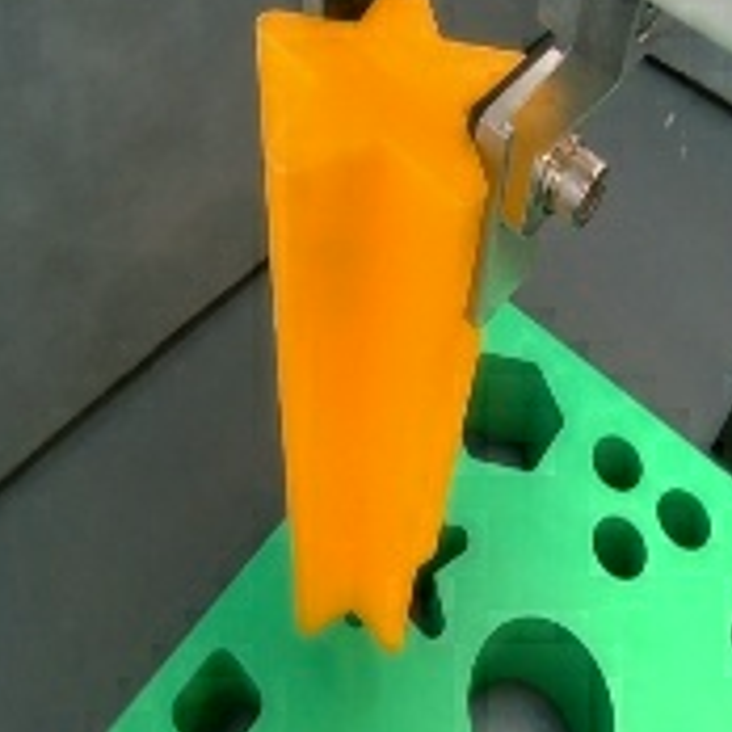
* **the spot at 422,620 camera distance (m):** 0.28
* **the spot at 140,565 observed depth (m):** 0.32
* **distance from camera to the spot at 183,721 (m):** 0.25
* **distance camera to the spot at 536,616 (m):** 0.26
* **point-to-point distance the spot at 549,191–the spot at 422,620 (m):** 0.20
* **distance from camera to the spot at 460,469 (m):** 0.29
